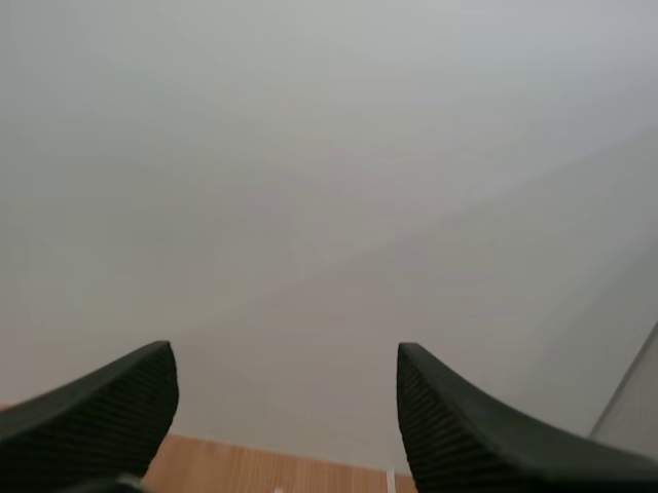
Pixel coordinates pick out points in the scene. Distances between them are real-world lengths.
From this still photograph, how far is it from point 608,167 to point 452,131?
167 mm

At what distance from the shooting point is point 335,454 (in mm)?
596

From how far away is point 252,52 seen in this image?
14.97 inches

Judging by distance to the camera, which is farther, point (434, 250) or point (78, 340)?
point (78, 340)

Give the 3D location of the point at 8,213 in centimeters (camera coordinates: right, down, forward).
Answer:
(-38.3, -4.4, 46.8)

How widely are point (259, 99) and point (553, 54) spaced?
28.1 cm

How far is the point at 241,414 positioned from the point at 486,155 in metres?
0.474

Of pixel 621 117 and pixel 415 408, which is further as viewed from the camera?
pixel 621 117

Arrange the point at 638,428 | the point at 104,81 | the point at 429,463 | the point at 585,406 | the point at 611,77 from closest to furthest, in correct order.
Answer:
the point at 429,463
the point at 611,77
the point at 104,81
the point at 638,428
the point at 585,406

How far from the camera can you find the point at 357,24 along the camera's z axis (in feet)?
1.187

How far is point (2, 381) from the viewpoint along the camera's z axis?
0.576 m

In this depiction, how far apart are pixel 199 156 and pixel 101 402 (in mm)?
382

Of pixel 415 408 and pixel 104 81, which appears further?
pixel 104 81

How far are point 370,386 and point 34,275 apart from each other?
1.506 feet

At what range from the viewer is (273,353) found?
1.735 ft

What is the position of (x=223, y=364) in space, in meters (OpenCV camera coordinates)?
(-0.147, 0.155, 0.540)

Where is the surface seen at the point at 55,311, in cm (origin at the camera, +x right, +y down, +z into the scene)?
(-36.5, 8.1, 52.1)

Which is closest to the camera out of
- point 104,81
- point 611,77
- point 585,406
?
point 611,77

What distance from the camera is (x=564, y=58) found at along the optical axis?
14.37 inches

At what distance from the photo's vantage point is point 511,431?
6.5cm

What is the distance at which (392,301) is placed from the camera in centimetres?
48.8

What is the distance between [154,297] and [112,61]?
0.894 feet

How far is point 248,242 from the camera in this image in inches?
18.38
